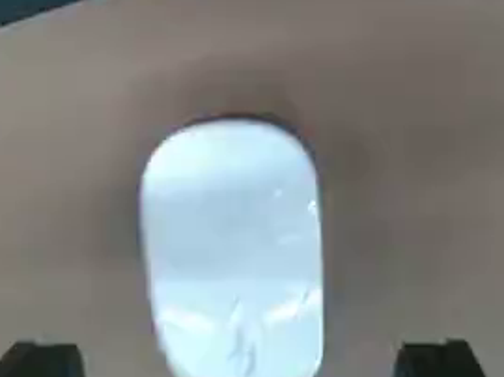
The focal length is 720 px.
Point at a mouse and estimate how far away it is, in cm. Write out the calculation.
Position in the image: (230, 185)
Edges: (145, 258), (322, 253)
Span in pixels = sqrt((322 - 145)^2 + (258 - 253)^2) = 177 px
Real span ≈ 5.9 cm
Depth = focal length * real span / span in pixels = 720 * 5.9 / 177 = 24.0 cm
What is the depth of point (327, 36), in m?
0.228
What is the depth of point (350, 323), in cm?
27.4
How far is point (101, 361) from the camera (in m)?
0.285
